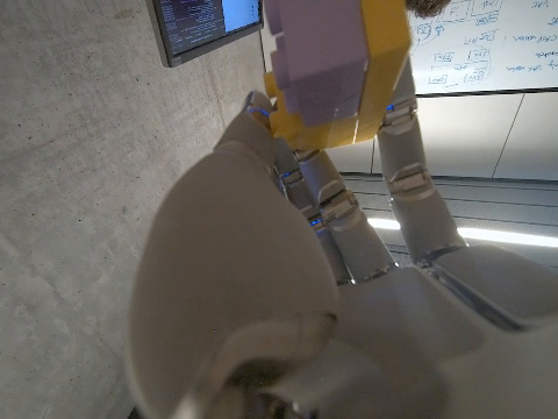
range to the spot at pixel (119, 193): 1.012m
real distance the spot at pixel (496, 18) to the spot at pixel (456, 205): 1.025m
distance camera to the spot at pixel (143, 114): 1.093m
